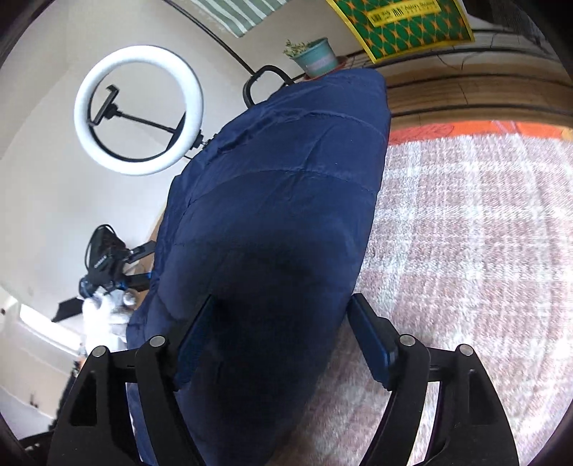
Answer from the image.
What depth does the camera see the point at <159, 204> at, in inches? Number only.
91.5
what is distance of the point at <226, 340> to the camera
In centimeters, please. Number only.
11.0
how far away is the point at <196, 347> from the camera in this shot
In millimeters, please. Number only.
86
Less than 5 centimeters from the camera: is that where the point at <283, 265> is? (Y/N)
N
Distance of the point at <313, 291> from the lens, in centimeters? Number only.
10.8
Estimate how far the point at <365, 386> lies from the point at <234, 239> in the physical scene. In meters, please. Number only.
0.124
